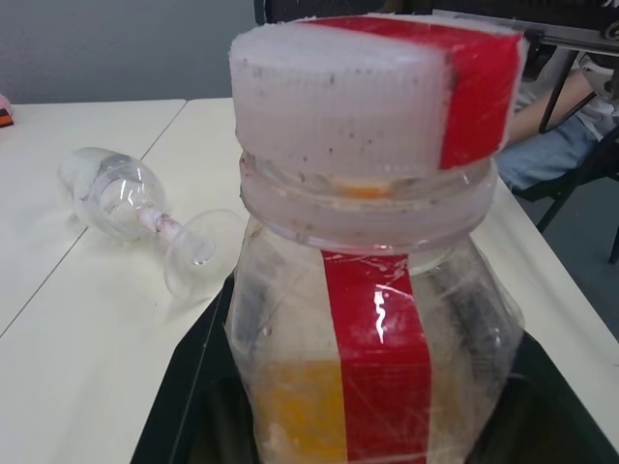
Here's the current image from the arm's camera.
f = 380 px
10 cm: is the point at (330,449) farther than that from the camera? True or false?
False.
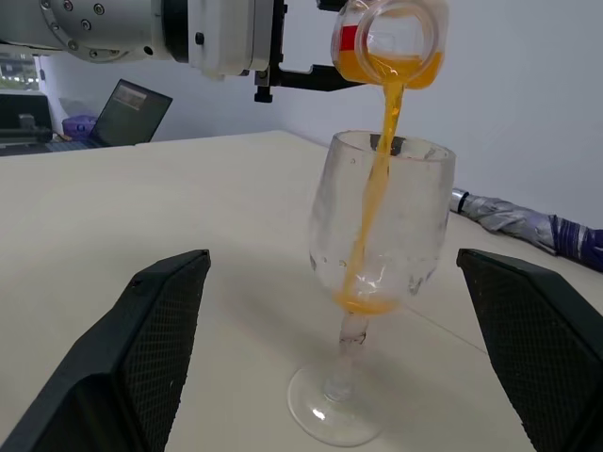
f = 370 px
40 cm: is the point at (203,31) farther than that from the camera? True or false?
False.
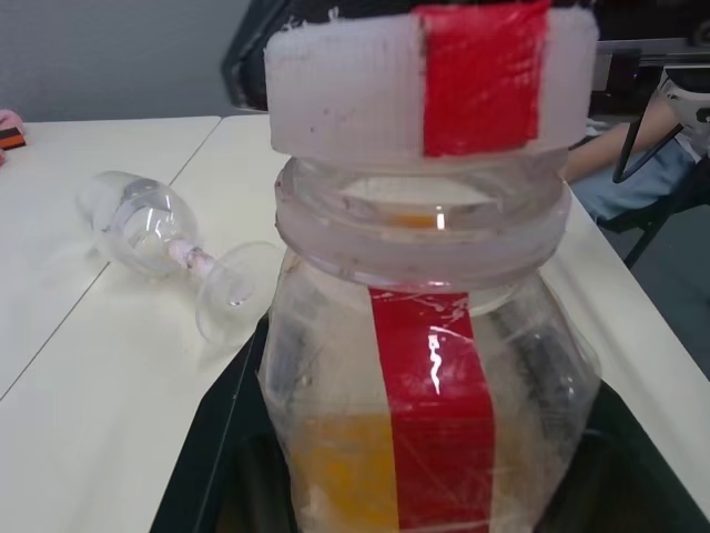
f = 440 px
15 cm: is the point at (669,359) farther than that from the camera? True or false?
True.
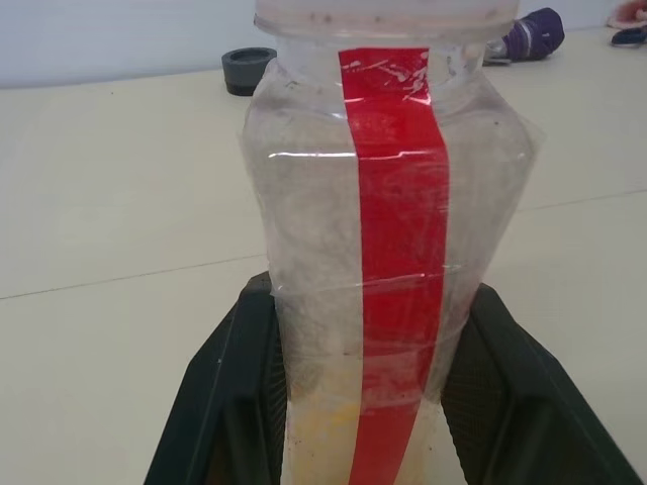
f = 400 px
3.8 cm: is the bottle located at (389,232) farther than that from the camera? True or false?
True.
